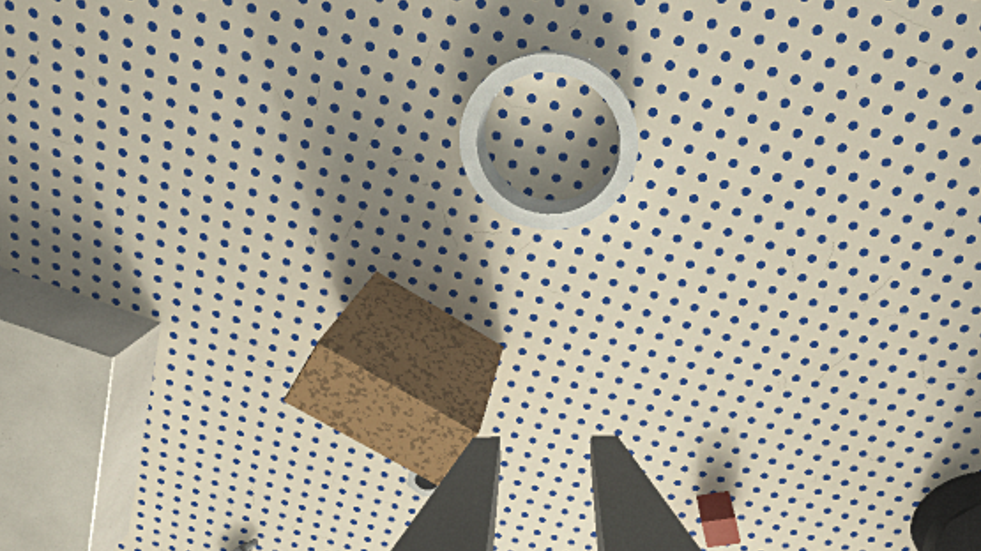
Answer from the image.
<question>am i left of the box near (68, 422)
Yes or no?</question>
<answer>no</answer>
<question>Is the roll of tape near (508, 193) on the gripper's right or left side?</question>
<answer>For the roll of tape near (508, 193), it's left.</answer>
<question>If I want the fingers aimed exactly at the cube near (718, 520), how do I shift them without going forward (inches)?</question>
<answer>The offset is 4.4 inches to the right and 9.9 inches down.</answer>
